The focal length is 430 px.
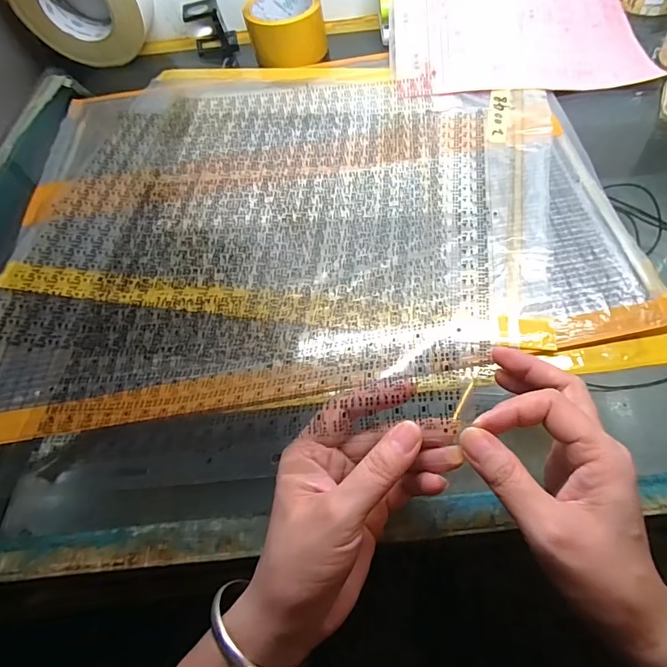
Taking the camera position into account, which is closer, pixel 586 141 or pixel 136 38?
pixel 136 38

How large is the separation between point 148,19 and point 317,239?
462 mm

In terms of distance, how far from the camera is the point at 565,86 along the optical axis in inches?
17.11

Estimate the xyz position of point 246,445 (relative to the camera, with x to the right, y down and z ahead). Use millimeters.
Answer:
(-48, 63, 262)

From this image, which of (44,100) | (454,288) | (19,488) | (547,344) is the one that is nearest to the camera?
(547,344)

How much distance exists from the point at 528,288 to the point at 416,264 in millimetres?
91

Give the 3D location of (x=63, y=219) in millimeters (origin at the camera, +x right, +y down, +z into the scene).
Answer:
(-259, -114, 443)

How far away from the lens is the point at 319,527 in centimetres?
21.3

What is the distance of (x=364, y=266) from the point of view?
0.35m

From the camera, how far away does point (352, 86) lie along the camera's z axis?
473mm

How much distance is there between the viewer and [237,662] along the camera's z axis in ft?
0.74

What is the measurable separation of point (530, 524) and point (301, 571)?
0.356 ft

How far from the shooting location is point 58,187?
46.7 centimetres

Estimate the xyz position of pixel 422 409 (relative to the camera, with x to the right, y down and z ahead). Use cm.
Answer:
(5.1, 4.1, 23.7)

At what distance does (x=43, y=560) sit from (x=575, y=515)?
31.5cm

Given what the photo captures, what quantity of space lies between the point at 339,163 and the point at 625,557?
14.94 inches

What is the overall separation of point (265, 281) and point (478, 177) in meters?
0.22

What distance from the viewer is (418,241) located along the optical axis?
1.163 ft

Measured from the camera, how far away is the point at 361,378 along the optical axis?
252mm

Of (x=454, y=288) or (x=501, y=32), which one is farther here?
(x=501, y=32)

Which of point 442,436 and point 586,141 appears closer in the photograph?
point 442,436

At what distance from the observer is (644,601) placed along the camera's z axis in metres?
0.18

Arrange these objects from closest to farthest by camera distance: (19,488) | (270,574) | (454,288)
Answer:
1. (270,574)
2. (454,288)
3. (19,488)
